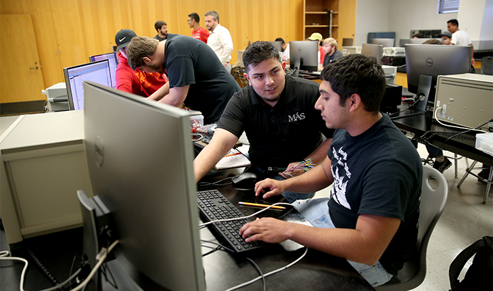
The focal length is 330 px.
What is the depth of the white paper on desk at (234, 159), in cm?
164.8
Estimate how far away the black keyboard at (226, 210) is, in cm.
110.6
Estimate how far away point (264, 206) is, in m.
1.202
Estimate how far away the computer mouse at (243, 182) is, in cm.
137.6
